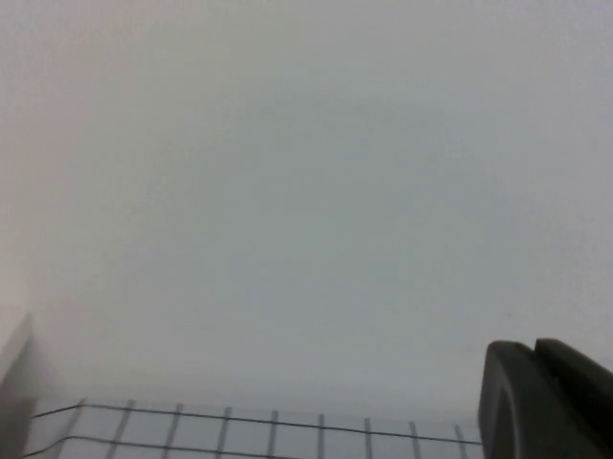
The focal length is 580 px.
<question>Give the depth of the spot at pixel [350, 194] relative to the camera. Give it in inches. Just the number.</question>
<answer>20.3</answer>
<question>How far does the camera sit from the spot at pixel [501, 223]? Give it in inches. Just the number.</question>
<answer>20.8</answer>
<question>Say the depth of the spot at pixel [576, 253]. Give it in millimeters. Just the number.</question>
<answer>543</answer>
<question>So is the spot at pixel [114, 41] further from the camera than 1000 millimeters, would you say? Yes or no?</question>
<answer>no</answer>
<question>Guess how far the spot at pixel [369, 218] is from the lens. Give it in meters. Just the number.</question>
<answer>0.526</answer>
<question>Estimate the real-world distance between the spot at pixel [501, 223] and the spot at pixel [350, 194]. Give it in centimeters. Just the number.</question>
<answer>14.1</answer>
